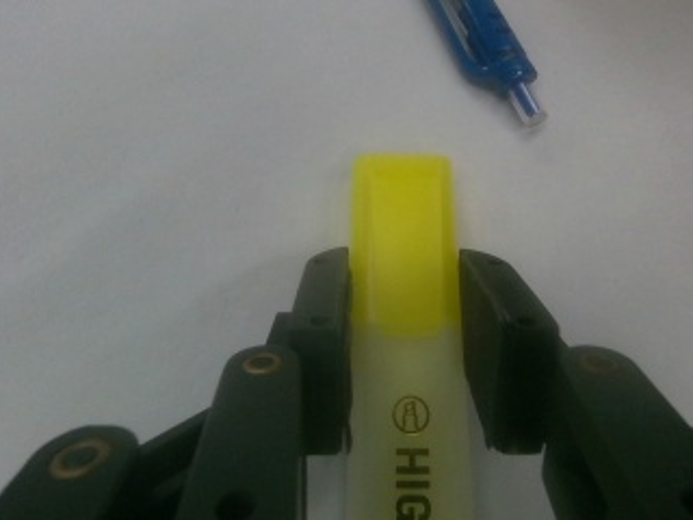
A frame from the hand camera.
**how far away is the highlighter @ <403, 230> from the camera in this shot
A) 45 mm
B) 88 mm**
B) 88 mm

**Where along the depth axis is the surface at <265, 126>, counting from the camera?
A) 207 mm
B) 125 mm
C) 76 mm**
B) 125 mm

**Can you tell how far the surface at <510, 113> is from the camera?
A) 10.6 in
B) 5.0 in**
B) 5.0 in

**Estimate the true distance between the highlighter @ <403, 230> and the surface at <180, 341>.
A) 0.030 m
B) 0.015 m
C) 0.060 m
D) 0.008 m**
C) 0.060 m

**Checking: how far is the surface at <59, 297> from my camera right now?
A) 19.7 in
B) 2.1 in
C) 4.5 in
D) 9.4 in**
C) 4.5 in

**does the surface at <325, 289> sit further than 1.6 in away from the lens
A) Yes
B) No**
A) Yes

